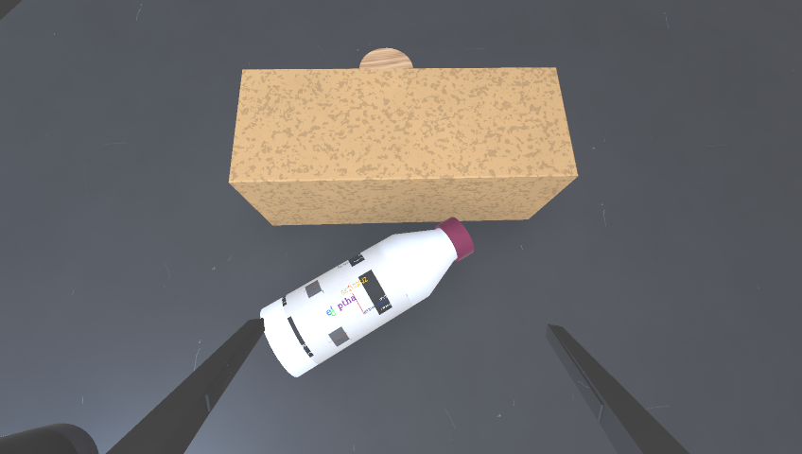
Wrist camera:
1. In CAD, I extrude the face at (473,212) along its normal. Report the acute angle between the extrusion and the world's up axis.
90°.
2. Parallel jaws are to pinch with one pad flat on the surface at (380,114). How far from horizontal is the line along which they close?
90°.
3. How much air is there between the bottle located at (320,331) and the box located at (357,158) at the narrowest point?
0.5 cm.
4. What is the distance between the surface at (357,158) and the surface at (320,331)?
10.6 cm.
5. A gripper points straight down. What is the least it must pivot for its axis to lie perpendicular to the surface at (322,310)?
1°.
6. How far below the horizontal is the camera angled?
72°.
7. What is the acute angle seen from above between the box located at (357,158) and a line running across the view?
2°.
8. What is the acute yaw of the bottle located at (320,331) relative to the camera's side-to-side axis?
31°.
